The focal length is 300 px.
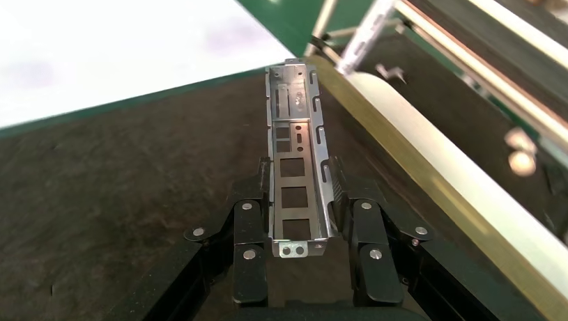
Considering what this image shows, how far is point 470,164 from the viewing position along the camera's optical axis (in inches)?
17.07

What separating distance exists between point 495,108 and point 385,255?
159.5 cm

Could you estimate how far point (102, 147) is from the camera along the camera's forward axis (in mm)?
232

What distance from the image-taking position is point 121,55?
16.32 inches

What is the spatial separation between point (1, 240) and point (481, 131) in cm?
143.7

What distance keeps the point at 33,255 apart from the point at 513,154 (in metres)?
1.48

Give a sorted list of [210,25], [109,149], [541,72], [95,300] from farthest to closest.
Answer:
[541,72] > [210,25] > [109,149] > [95,300]

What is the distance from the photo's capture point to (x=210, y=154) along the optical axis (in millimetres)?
261

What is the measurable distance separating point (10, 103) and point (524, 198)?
1.43 meters

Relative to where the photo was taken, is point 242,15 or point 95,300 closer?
point 95,300

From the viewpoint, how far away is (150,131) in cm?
25.5

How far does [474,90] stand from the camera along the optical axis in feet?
4.56

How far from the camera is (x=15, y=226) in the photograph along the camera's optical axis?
184 millimetres

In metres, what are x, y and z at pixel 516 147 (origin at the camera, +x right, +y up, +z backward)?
(0.944, 0.051, -1.225)

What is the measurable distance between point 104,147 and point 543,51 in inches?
33.81

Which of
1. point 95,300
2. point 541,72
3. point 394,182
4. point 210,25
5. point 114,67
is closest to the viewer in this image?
point 95,300

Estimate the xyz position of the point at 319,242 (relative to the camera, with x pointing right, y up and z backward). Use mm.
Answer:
(17, -40, -146)

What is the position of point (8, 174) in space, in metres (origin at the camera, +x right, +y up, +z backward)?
(-0.183, -0.009, -0.200)

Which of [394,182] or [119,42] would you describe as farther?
[119,42]

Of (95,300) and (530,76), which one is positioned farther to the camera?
(530,76)

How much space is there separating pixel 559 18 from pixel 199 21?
4.319 feet

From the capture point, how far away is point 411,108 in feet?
1.55

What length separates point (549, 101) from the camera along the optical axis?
678 millimetres
